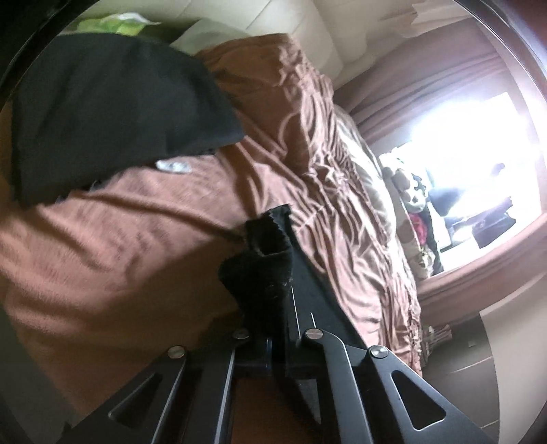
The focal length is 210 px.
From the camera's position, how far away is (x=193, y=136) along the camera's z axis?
0.201 m

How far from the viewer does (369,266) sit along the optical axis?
596 millimetres

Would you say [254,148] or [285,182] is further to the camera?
[285,182]

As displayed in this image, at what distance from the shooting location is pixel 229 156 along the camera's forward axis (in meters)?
0.291

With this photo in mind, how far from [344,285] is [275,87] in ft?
1.406

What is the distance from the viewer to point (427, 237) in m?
1.555

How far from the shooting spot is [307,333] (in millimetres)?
76

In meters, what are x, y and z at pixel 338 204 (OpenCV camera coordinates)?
(0.177, -0.087, 0.562)

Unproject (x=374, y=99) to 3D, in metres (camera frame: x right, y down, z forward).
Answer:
(0.705, -0.963, 1.135)

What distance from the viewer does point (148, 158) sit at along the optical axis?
0.493 ft

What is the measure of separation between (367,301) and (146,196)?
0.530 meters

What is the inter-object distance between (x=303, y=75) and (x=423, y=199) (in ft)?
5.319

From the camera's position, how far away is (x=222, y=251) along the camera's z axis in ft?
0.718

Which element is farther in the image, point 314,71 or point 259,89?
point 314,71

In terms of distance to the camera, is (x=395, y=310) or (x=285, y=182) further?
(x=395, y=310)

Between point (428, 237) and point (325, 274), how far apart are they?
1.770m

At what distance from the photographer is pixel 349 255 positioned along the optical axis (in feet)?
1.688

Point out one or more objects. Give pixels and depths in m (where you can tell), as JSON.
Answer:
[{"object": "black pants", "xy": [256, 260]}, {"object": "bright window", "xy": [479, 154]}, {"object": "dark floor", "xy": [479, 345]}, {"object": "bedspread", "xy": [137, 239], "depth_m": 0.147}]
